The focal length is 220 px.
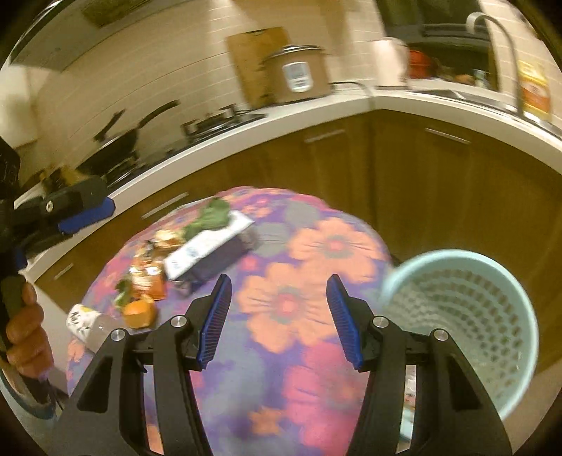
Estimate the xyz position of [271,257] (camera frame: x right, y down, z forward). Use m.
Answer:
(-0.012, 0.037, 0.276)

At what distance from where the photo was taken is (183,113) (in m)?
0.87

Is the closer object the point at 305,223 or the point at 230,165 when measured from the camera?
the point at 305,223

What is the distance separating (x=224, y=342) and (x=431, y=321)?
1.210ft

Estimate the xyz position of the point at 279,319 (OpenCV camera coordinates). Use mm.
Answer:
(-1, 91, 205)

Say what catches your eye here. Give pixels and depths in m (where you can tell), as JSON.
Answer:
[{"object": "white cup", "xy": [86, 324]}, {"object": "pan", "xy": [116, 140], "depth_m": 0.539}, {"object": "rice cooker", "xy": [298, 75], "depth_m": 0.656}, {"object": "orange peel", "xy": [138, 312], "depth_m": 0.225}, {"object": "floral cloth", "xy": [298, 302], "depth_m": 0.214}, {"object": "white counter", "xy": [281, 123], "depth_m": 0.524}]

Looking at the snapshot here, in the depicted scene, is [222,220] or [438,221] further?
[438,221]

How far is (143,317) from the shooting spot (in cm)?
22.8

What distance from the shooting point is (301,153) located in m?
0.60

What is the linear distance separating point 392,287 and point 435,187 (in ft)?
1.69

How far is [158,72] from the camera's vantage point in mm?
711

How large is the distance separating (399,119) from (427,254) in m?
0.52

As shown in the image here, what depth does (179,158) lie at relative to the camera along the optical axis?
1.549ft

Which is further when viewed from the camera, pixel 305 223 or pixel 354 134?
pixel 354 134

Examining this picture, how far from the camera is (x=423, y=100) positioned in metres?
0.43

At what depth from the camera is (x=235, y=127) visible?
1.855 ft

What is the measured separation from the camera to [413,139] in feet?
1.80

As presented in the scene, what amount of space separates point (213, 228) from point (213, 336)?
0.23m
